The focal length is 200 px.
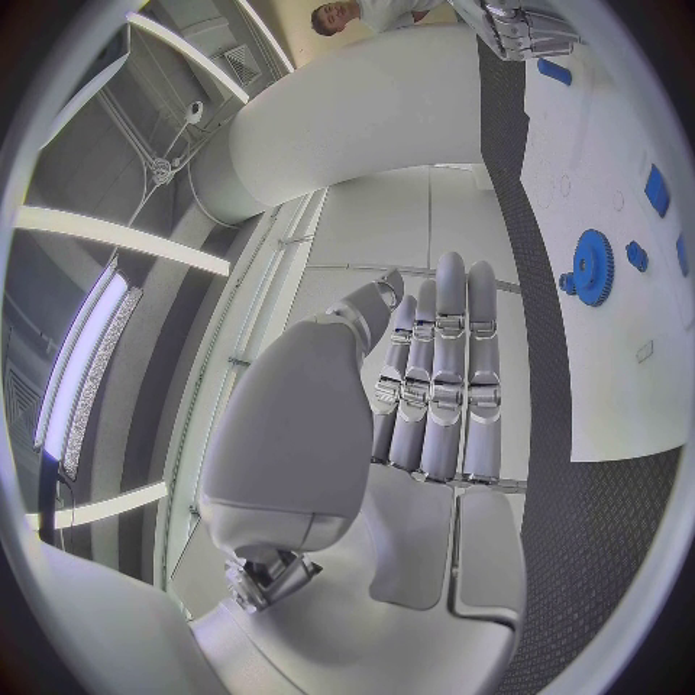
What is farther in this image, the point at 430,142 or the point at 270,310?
the point at 270,310

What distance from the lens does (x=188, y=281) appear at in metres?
1.34

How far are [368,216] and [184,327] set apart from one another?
1.67 metres

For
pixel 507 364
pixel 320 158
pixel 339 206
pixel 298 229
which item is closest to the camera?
pixel 507 364

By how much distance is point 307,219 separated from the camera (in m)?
2.03

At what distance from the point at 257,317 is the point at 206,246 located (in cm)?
78.9

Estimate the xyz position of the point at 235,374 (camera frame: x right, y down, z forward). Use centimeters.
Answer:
(-98.2, 17.2, 149.2)

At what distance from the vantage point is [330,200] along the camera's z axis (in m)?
1.55

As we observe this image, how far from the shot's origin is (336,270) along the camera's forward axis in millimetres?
1271

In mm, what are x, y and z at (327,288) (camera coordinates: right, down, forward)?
(-152, -310, 1239)

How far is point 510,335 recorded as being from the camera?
875 mm

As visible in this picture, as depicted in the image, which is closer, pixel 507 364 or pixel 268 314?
pixel 507 364

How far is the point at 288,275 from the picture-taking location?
177.8 cm

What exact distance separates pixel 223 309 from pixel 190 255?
22.17 inches

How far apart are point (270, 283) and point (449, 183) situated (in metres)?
1.77

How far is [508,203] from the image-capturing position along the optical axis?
300 millimetres

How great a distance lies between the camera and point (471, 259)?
1.02m
